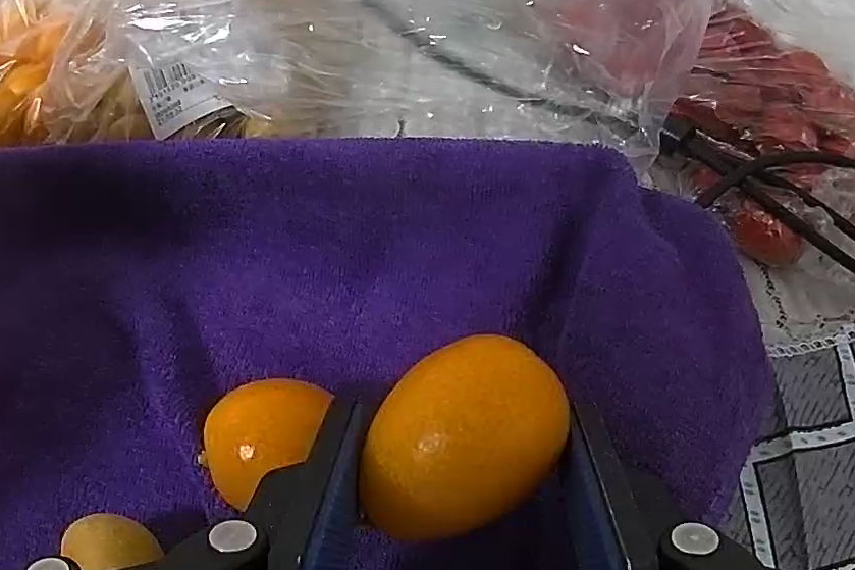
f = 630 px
Tell me how wide the smooth oval orange fruit seen at x=471, y=428 is. Measure in centimeters. Best guess: 4.1 centimetres.
How far off is the purple towel from whoever took this picture in centimeters? Around 17.3 centimetres.
Depth to the smooth oval orange fruit seen at x=471, y=428, please. Measure in centimeters. Maybe 9.9 centimetres.
